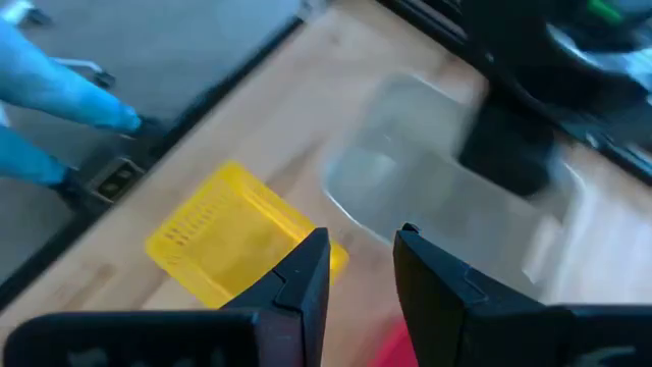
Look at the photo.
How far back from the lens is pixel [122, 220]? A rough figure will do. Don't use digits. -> Thirty-five centimetres
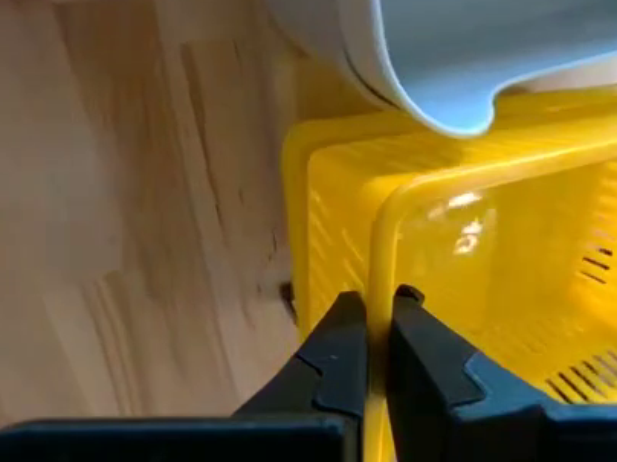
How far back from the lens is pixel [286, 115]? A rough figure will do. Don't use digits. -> Twenty-four centimetres
